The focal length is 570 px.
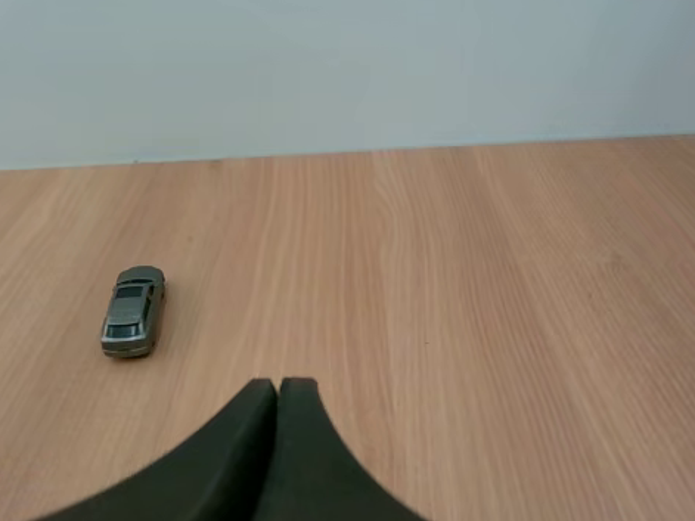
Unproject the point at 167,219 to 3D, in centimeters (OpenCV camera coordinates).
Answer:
(-13.1, -3.0, 41.3)

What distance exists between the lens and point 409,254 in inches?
14.43

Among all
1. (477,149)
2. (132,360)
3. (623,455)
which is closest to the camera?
(623,455)

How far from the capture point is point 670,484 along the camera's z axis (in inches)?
9.19

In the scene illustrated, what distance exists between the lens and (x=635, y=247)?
14.17 inches

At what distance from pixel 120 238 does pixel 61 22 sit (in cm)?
17.1

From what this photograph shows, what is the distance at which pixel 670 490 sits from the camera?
23.1cm

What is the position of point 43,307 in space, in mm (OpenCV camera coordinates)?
(-183, 28, 341)

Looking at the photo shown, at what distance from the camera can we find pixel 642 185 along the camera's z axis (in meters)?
0.42

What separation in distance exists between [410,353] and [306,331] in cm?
5.9

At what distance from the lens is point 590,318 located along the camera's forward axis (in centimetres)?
31.3

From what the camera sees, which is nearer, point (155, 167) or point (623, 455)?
point (623, 455)

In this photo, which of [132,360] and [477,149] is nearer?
[132,360]

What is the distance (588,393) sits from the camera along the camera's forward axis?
272 mm

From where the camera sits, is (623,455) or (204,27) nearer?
(623,455)

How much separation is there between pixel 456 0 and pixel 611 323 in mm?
254

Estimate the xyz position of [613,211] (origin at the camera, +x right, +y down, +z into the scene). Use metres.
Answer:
(0.183, -0.034, 0.393)

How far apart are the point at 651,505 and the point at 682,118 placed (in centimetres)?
36.5

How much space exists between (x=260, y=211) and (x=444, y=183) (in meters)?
0.14

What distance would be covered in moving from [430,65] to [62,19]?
0.28 meters

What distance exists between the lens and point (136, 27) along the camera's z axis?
0.42 meters

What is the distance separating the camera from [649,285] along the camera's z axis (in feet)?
1.09

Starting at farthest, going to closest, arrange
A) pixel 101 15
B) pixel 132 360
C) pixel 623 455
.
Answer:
pixel 101 15 > pixel 132 360 > pixel 623 455
